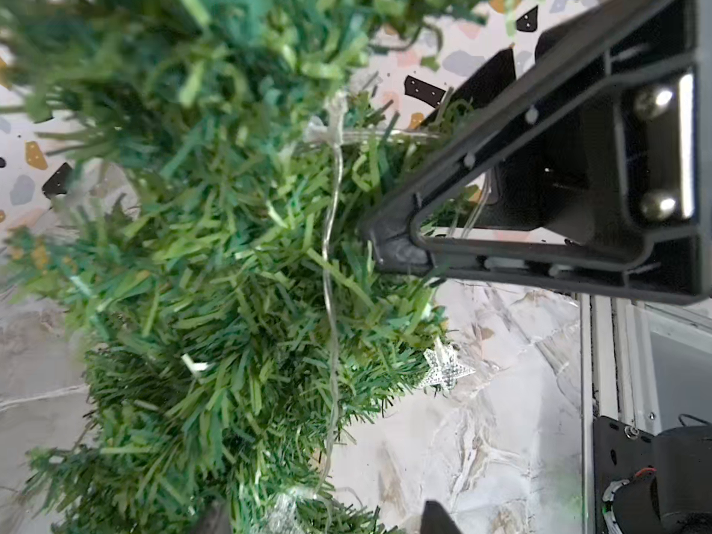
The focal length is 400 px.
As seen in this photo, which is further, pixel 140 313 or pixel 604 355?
pixel 604 355

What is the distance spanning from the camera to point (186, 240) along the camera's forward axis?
4.31 inches

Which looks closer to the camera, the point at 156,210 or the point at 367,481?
the point at 156,210

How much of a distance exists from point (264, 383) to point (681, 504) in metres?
0.351

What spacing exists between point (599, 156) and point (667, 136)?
1.3 cm

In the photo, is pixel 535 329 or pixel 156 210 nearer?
pixel 156 210

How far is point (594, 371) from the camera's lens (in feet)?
1.695

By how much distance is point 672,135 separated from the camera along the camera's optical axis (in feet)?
0.275

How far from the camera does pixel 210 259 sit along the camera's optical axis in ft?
0.383

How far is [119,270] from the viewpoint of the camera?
0.378ft

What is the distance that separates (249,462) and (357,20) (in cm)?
14.8

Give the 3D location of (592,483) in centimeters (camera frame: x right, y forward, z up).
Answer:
(24.5, 42.9, -21.3)

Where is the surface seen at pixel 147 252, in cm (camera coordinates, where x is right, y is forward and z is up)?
(-6.3, 11.8, 0.4)

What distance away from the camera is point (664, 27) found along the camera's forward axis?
0.269 feet

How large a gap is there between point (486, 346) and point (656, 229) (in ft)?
1.456

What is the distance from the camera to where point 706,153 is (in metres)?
0.083

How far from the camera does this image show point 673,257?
96mm
